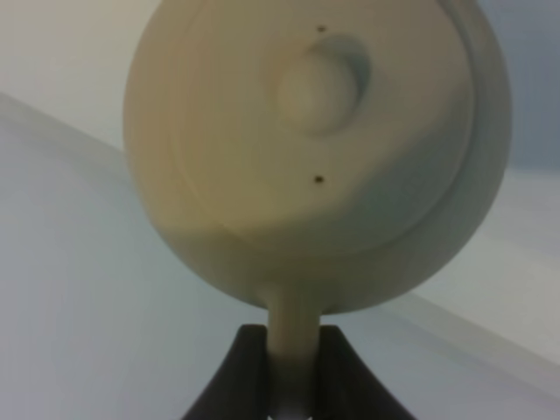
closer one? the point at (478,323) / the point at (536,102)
The point at (536,102).
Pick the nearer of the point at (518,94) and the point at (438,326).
The point at (518,94).
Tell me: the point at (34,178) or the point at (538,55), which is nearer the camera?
The point at (538,55).
